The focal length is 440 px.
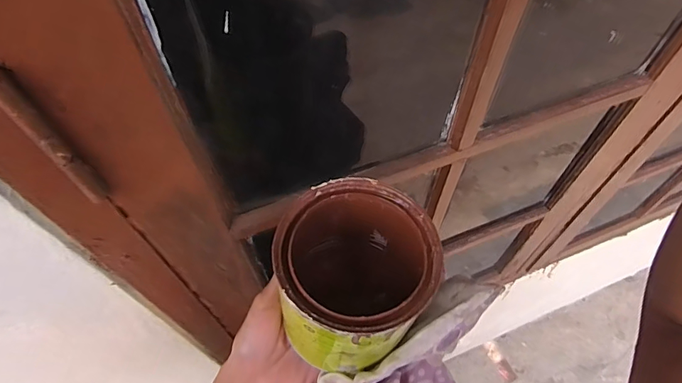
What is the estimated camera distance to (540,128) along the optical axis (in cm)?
223.2

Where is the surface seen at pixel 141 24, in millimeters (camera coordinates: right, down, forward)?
(-101, -84, 226)

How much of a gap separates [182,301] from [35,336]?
133 mm

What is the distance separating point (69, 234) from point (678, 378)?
42.0 cm

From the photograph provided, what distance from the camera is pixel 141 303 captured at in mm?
445

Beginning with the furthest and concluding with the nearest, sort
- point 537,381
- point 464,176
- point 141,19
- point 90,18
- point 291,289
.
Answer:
point 464,176
point 537,381
point 291,289
point 141,19
point 90,18

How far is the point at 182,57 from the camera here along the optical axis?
1.556 ft

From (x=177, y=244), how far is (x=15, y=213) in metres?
0.13

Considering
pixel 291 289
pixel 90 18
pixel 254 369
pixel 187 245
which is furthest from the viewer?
pixel 187 245

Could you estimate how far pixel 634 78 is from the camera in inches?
19.39

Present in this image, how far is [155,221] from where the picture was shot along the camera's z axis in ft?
1.14

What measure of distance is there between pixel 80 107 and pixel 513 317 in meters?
1.95

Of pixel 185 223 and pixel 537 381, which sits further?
pixel 537 381

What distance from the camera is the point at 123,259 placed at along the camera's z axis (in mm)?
368

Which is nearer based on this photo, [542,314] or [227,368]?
[227,368]

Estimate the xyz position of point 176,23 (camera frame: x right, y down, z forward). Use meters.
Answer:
(-0.166, -0.169, 0.451)

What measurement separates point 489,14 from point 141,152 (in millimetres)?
256

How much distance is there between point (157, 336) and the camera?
1.691 feet

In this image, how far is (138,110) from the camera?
255 mm

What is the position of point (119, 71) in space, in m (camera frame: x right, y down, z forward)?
(-0.114, -0.062, 0.231)

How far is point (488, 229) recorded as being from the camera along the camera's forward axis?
741mm

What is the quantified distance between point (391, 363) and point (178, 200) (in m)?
0.20

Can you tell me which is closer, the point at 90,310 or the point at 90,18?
the point at 90,18
